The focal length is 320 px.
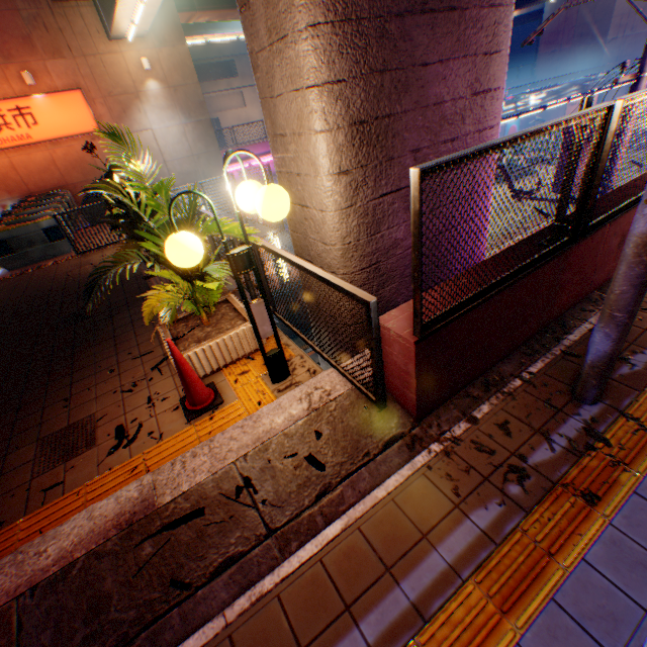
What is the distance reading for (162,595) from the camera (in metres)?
2.21

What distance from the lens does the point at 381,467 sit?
277cm

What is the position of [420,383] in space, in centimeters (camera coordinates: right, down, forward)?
(83, 52, 279)

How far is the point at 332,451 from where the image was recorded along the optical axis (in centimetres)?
286

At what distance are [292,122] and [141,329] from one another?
3.85 meters

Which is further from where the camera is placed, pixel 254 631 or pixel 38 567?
pixel 38 567

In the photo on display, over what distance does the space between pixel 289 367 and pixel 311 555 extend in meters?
1.90

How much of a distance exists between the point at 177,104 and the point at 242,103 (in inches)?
1122

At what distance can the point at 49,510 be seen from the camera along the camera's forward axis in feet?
9.15

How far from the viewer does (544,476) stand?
8.23 feet

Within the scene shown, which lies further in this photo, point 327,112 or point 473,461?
point 327,112

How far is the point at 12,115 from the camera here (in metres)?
13.3

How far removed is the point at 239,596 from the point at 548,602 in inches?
76.9

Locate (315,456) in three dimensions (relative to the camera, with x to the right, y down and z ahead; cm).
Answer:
(-7, 117, 284)

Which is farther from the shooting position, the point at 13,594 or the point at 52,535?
the point at 52,535

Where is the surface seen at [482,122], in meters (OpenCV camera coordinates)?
(2.09, -2.63, 4.24)

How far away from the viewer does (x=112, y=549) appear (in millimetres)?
2404

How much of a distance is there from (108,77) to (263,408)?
61.2ft

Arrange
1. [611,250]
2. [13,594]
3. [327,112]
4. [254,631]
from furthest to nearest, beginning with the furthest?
[611,250], [327,112], [13,594], [254,631]

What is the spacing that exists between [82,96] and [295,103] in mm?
16789

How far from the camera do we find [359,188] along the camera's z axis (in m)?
3.63

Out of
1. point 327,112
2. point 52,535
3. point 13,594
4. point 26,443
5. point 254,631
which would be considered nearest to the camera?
point 254,631

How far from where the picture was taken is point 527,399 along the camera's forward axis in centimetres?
311
